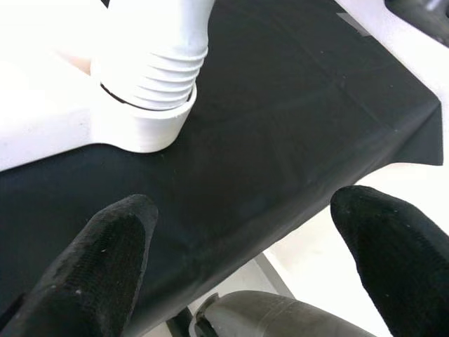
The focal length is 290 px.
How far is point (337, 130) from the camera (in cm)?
31.4
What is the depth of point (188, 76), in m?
0.167
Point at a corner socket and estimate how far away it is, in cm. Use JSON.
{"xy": [143, 123], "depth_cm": 18.5}
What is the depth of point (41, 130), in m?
0.168
